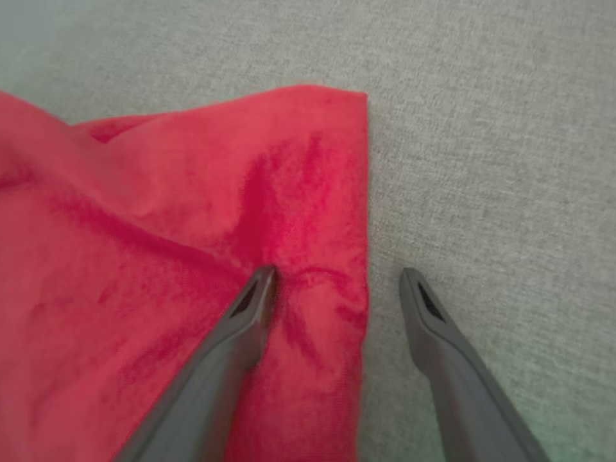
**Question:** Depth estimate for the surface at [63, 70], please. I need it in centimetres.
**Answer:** 18.0 cm.

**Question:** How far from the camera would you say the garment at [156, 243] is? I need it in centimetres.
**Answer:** 10.6 cm.

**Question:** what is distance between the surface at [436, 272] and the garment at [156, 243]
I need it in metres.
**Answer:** 0.089 m.

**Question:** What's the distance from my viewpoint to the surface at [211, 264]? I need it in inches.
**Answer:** 4.1 in.

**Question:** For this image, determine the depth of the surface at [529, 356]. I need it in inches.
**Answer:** 3.1 in.

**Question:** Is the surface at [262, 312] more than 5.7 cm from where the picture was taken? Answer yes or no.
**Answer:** Yes.

